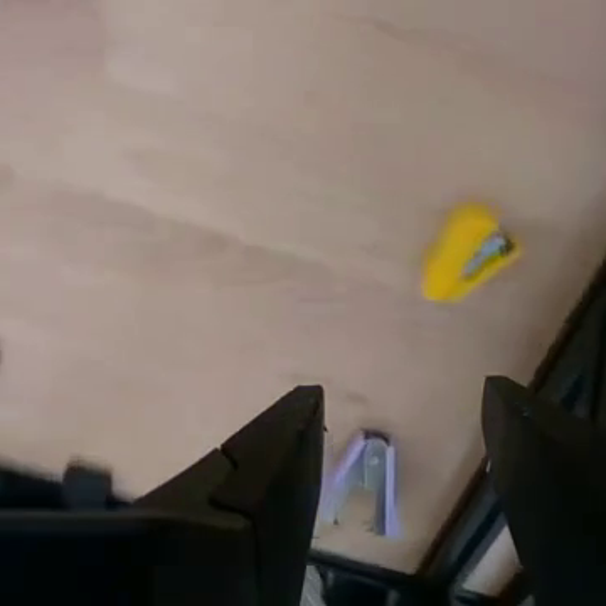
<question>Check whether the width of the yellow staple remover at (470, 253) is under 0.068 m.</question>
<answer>Yes</answer>
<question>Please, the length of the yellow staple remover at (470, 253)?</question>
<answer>~0.04 m</answer>
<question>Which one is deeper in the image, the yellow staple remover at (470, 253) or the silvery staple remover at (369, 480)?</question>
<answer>The silvery staple remover</answer>
